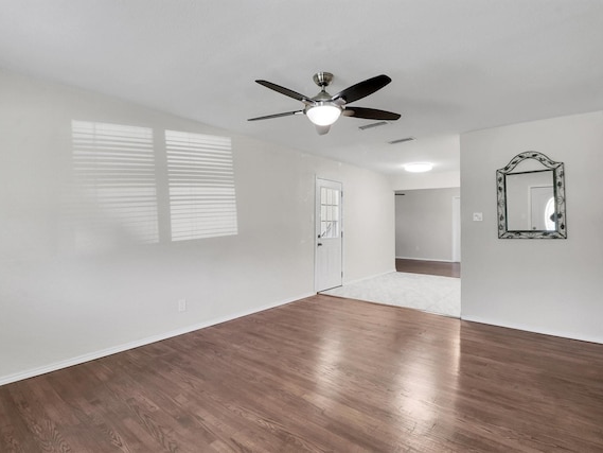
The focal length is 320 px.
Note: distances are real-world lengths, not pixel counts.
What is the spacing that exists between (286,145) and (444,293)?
3.69 m

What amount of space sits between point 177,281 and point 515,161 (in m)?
4.17

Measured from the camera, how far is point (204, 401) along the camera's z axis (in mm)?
2267

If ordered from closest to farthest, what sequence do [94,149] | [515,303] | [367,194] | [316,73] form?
1. [316,73]
2. [94,149]
3. [515,303]
4. [367,194]

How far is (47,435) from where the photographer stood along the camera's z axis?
77.1 inches

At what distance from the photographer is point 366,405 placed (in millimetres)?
2140

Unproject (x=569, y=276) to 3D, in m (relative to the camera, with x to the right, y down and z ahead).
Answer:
(2.92, 0.54, 3.32)

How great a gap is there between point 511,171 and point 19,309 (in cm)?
505

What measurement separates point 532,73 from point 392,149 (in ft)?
8.49

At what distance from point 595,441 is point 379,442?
48.0 inches

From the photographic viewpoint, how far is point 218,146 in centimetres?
406

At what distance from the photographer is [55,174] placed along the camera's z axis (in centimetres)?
282

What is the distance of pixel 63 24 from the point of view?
6.51 ft

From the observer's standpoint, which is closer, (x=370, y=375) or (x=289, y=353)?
(x=370, y=375)

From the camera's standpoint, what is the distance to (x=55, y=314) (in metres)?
2.82

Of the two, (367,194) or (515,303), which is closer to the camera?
(515,303)

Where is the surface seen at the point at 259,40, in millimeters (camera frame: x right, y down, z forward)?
(-272, -1209, 2083)

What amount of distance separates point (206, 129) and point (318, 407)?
325cm

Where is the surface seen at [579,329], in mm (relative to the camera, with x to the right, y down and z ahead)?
(2986, 1104, 3272)

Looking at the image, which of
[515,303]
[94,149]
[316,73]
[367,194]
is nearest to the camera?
[316,73]

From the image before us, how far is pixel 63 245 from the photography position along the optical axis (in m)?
2.85

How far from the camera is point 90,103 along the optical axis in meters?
3.02

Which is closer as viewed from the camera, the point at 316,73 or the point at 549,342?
the point at 316,73
